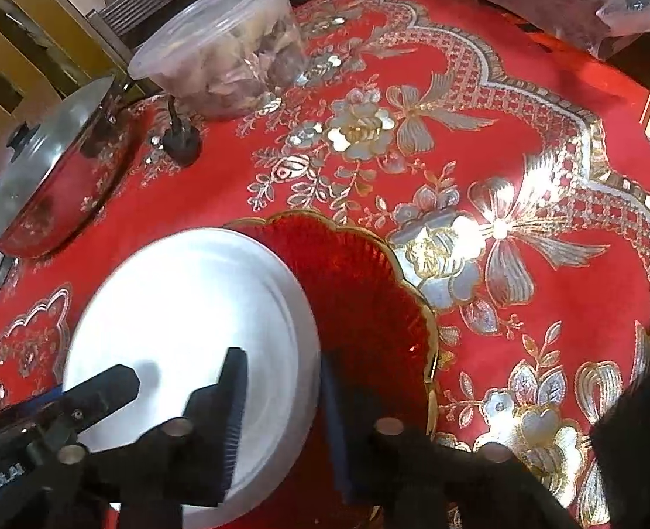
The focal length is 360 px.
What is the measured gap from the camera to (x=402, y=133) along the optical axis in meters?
0.203

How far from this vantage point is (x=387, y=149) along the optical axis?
20.2 centimetres

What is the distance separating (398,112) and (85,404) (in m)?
0.234

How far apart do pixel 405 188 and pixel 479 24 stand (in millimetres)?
189

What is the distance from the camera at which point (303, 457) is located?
11.6cm

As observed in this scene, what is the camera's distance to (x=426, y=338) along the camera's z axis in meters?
0.121

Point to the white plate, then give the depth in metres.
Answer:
[188, 331], 0.163 metres

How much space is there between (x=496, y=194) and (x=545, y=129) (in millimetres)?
59

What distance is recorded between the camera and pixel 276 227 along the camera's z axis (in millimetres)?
172

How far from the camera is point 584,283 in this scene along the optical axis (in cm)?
12.7

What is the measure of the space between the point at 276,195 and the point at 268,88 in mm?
115

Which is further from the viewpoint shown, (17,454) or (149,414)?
(149,414)

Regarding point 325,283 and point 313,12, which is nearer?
point 325,283

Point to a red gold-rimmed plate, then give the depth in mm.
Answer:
(363, 308), 139 mm

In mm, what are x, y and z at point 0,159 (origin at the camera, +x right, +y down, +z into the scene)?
(-915, -311, 685)

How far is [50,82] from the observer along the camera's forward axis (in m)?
0.618

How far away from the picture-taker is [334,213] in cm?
19.3

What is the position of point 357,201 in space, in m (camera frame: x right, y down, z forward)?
(0.018, -0.034, 0.192)

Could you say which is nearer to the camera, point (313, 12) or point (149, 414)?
point (149, 414)
